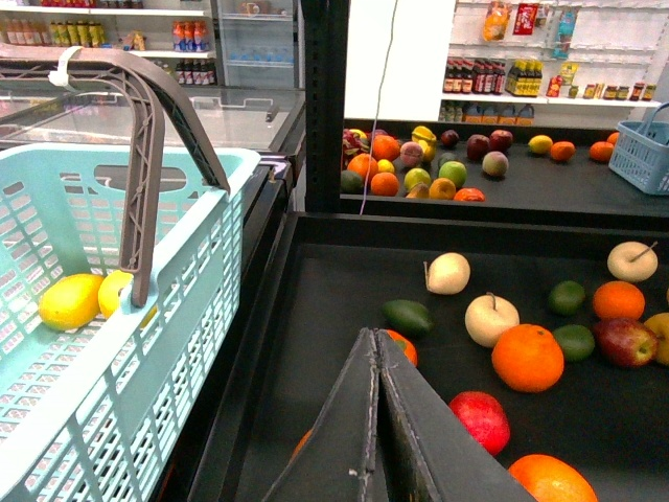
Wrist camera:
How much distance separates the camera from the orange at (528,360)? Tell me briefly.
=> The z-distance from the camera to the orange at (528,360) is 57.2 cm.
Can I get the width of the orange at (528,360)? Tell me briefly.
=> The real width of the orange at (528,360) is roughly 9.2 cm.
